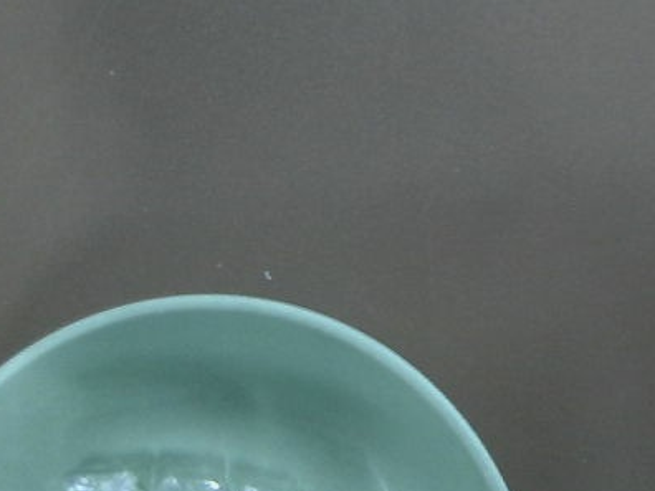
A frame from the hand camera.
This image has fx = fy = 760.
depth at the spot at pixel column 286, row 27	21.8 centimetres
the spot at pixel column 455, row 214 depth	21.4 centimetres
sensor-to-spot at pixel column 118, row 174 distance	22.3 centimetres
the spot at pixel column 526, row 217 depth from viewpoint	21.2 centimetres
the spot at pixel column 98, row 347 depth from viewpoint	19.0 centimetres
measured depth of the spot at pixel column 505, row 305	21.3 centimetres
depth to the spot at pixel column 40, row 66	22.5 centimetres
